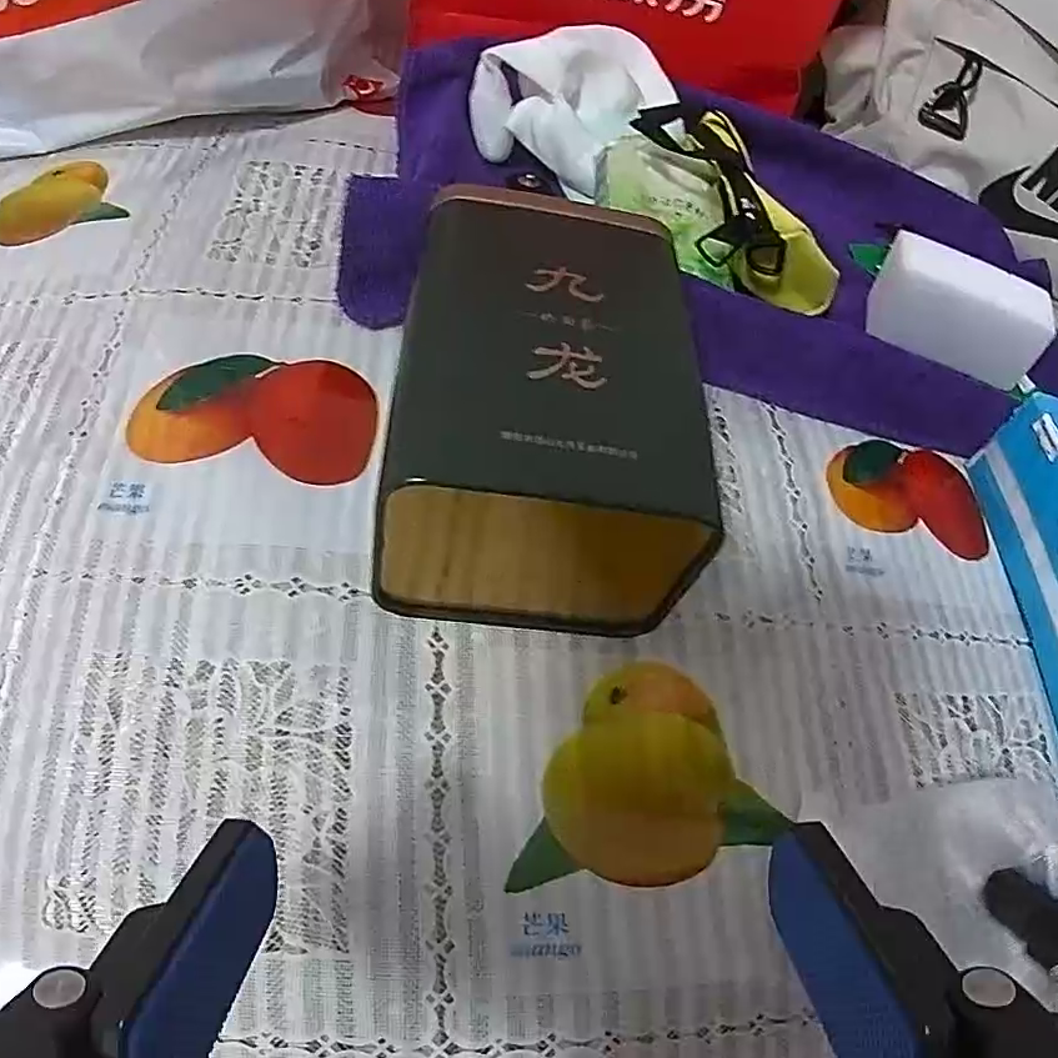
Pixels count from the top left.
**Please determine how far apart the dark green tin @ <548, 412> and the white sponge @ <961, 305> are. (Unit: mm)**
230 mm

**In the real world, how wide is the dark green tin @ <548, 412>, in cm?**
7.6 cm

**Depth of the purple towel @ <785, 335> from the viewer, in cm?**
25.4 cm

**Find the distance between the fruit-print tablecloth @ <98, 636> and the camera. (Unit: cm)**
18.9 cm

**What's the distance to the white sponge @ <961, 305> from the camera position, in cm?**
27.2 cm

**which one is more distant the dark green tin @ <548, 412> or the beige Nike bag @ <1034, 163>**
The beige Nike bag

